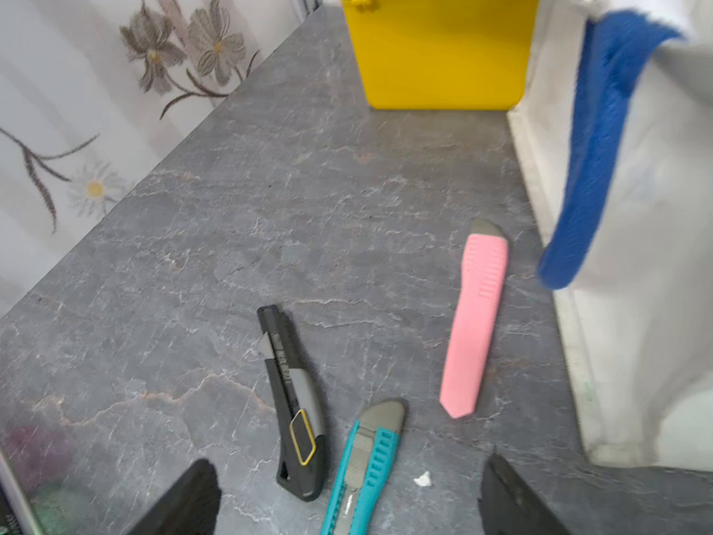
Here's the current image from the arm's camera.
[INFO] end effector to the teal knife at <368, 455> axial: 0.115 meters
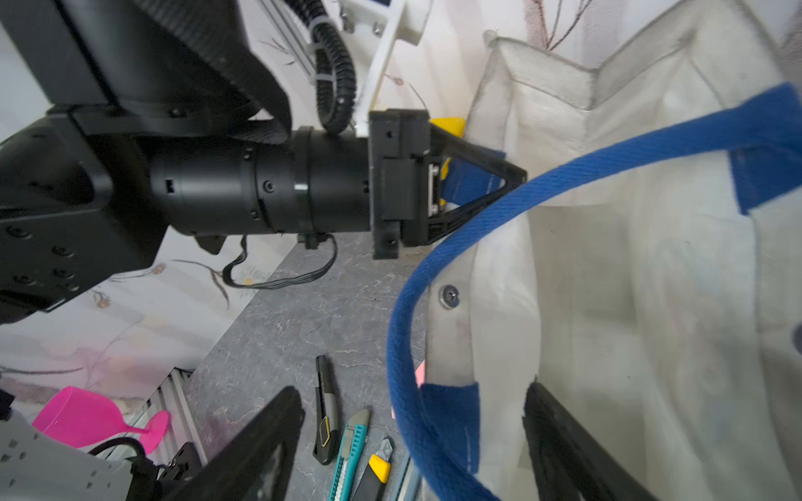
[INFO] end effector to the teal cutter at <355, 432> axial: 0.182 meters
